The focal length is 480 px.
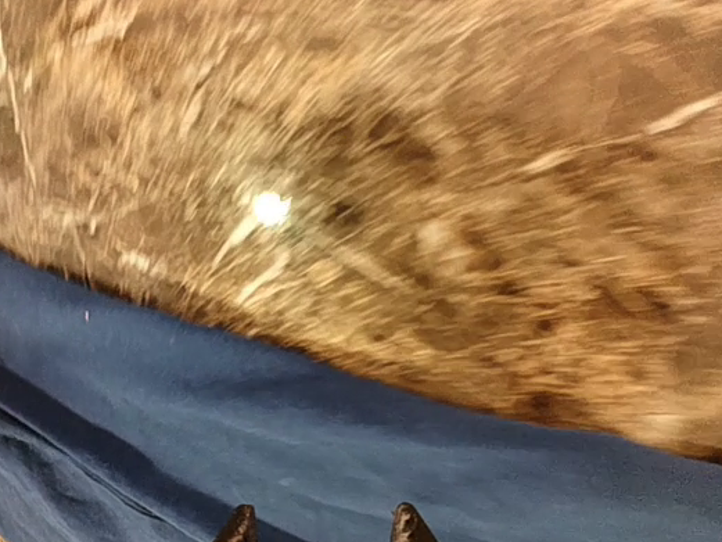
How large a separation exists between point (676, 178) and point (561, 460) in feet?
0.276

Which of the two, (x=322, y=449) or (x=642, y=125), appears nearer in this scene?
(x=642, y=125)

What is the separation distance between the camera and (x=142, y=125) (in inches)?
6.55

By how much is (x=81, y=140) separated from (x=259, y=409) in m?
0.142

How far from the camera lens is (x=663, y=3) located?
0.106m

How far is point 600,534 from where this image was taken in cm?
11.5

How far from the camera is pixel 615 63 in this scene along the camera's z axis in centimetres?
11.2

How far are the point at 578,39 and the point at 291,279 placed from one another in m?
0.113

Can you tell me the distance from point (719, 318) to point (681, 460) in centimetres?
4.2

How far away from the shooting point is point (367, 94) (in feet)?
0.448

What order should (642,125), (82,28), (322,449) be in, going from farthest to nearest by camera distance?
(82,28), (322,449), (642,125)

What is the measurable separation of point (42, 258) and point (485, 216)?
196mm

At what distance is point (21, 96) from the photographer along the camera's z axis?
19.9cm

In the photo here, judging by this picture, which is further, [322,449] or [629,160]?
[322,449]

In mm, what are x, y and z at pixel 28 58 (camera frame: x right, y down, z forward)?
(-180, -119, 198)

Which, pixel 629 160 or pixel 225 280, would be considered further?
pixel 225 280

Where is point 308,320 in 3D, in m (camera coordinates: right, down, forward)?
(-0.016, 0.015, 0.145)

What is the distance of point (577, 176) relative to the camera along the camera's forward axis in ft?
0.387

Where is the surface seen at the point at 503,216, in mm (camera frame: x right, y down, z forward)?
(39, -15, 125)

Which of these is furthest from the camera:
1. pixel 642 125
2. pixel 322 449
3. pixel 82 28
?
pixel 82 28

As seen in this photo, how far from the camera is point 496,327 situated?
0.126 meters

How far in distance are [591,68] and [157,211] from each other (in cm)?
15.3

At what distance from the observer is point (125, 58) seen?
0.170m
